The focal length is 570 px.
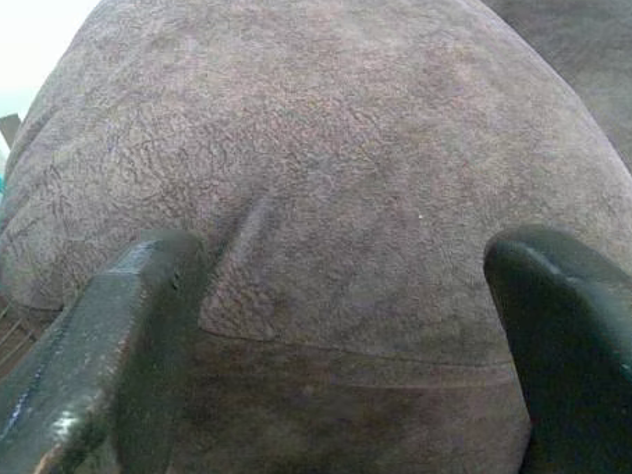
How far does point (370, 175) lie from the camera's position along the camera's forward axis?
0.551ft

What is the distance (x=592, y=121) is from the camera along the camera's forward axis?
0.785 ft

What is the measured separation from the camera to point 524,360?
3.67 inches

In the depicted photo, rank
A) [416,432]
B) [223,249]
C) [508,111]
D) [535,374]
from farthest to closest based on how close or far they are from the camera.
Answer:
1. [416,432]
2. [508,111]
3. [223,249]
4. [535,374]

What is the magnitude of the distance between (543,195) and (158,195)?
0.122 meters

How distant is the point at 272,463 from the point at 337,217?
0.188 m

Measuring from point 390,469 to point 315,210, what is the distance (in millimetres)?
197

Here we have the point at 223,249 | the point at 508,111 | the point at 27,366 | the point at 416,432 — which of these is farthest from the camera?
the point at 416,432

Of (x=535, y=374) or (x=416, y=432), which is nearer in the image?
(x=535, y=374)

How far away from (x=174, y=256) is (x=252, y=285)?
0.256 ft

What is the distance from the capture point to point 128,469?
0.212 feet

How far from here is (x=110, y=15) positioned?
239 millimetres

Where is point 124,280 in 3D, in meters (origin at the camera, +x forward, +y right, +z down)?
(0.077, -0.026, 0.006)

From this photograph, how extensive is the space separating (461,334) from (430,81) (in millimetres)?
87

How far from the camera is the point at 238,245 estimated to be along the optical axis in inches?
6.42

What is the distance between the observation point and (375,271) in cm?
16.9

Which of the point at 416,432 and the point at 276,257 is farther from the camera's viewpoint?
the point at 416,432

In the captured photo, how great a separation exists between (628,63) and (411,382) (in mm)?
349

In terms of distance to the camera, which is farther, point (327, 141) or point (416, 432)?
point (416, 432)

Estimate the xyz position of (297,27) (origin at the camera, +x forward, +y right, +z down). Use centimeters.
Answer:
(20.6, -0.7, -7.9)

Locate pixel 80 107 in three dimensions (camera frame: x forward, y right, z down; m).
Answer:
(0.188, -0.080, -0.044)

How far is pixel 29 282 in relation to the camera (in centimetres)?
17.1

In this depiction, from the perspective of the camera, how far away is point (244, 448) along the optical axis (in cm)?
29.0
